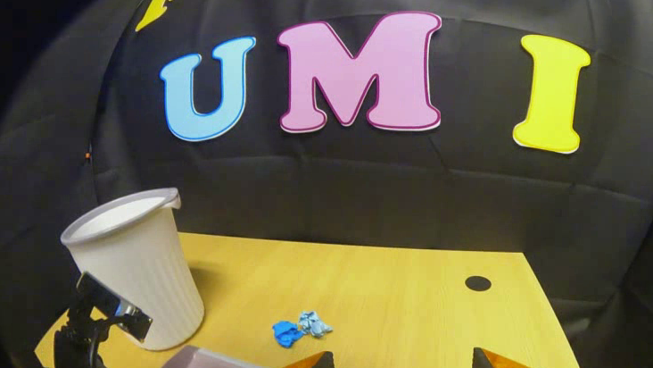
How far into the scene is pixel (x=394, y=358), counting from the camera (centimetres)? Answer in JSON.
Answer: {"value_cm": 32}
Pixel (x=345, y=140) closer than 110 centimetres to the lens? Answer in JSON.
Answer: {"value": true}
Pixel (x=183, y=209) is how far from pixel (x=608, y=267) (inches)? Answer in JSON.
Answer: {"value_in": 48}
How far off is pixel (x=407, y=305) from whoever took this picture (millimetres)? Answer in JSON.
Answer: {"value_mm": 435}
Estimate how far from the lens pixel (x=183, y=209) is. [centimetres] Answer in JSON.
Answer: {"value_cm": 79}
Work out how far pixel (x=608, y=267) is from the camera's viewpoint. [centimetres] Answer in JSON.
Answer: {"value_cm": 43}
